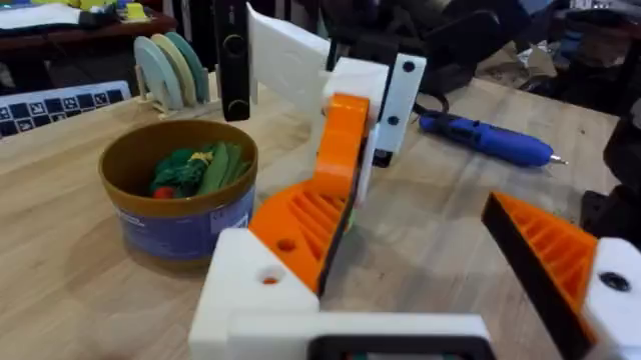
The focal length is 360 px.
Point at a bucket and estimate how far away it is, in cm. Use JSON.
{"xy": [172, 226], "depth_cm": 27.4}
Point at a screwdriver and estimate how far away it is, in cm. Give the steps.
Position in the image: (502, 143)
Opposite edges: (421, 116), (565, 164)
Apparent size = sqrt((565 - 421)^2 + (164 - 116)^2) = 152 px
True size ≈ 24.1 cm
Distance = focal length * true size / apparent size = 360 * 24.1 / 152 = 57.1 cm
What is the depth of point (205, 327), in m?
0.089
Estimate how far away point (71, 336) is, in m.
0.286
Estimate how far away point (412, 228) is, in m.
0.427
